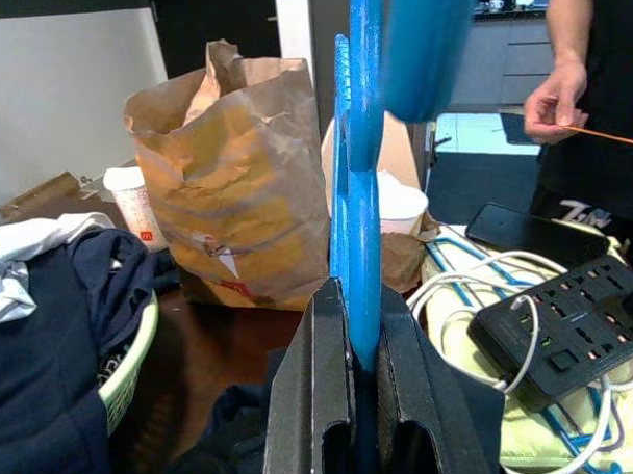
what is distance between the point at 174,147 and the point at 133,326
Measure in millimeters. Digits only.
163
Locate the black power strip and estimate the distance from the camera (millimeters).
568,326, 376 mm
